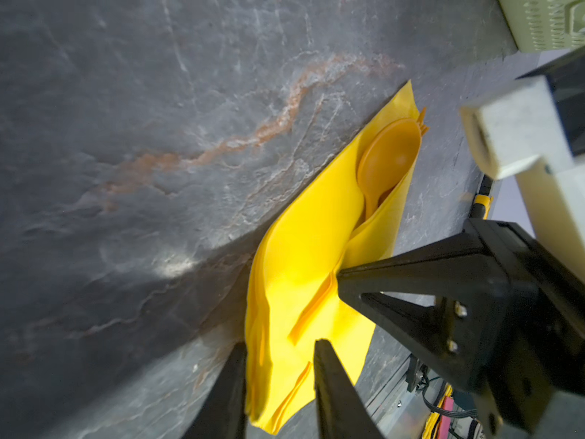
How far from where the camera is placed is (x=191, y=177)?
8.3cm

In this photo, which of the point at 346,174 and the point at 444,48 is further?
the point at 444,48

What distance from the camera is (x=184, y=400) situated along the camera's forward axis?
0.344 feet

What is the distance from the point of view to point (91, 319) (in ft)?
0.238

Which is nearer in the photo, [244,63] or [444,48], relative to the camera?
[244,63]

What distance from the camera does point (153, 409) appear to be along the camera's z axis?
0.313 ft

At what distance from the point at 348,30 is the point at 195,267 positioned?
12.2 centimetres

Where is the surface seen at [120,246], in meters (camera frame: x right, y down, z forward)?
(-0.053, 0.008, 0.073)

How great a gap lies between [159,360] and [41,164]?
0.240ft

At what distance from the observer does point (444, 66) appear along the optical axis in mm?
198

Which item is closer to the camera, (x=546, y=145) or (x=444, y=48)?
(x=546, y=145)

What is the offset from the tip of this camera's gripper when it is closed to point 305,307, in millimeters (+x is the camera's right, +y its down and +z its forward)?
(14, -2, 49)

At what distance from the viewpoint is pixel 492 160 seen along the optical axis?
0.337ft

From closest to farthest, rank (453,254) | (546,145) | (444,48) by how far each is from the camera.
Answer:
(546,145)
(453,254)
(444,48)

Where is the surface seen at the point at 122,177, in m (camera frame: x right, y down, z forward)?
(-0.050, -0.012, 0.069)

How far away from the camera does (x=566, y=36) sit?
0.279 metres

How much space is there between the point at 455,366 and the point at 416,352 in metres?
0.018

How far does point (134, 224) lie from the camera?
74mm

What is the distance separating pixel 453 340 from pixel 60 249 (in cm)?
16.6

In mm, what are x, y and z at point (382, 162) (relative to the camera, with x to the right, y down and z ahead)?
(53, -32, 150)

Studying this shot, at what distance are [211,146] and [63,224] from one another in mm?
48

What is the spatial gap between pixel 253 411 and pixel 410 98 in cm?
19.4

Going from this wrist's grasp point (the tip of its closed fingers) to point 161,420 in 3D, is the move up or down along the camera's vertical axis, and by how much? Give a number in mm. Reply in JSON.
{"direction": "down", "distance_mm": 28}

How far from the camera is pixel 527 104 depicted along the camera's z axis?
93 millimetres

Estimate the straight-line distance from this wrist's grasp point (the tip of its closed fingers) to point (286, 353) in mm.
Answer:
50

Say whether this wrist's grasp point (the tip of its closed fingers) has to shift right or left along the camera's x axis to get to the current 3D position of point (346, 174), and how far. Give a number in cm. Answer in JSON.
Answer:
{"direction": "right", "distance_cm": 3.6}

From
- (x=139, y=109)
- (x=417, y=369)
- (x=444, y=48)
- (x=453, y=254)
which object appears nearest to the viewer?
(x=139, y=109)
